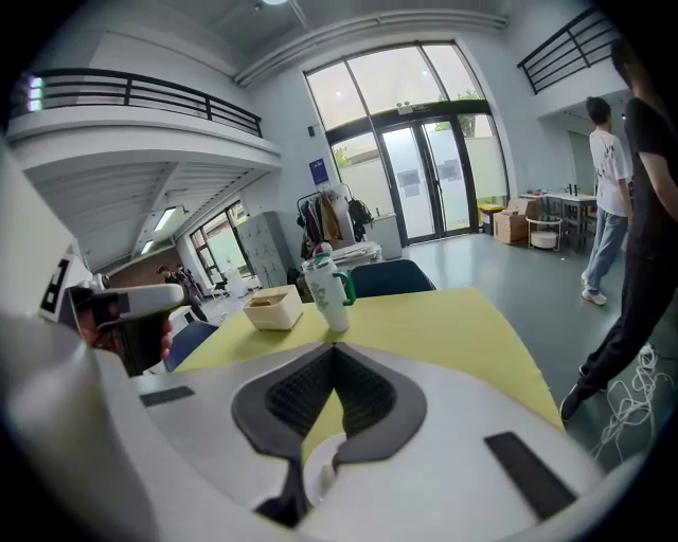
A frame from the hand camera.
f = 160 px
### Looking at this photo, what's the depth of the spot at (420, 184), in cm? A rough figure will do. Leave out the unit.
274

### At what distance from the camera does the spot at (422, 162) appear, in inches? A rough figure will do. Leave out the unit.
101

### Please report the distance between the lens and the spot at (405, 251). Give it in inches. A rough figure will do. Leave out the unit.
117

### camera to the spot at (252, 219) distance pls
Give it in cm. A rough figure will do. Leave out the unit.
308

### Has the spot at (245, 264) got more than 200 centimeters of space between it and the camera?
Yes

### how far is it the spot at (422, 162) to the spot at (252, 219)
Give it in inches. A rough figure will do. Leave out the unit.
142

